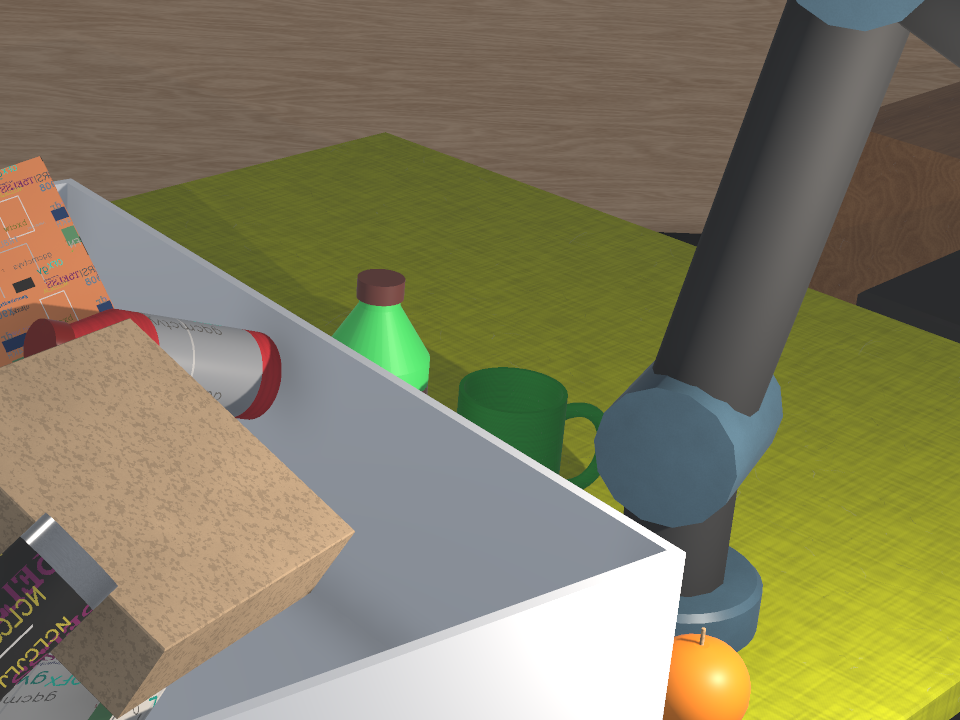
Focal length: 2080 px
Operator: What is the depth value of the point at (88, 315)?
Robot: 1.193 metres
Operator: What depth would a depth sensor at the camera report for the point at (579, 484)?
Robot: 1.380 metres
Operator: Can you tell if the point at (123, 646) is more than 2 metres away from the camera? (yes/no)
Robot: no
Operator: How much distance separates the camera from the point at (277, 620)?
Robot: 1.236 metres
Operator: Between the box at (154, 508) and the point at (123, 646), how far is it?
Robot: 0.083 metres
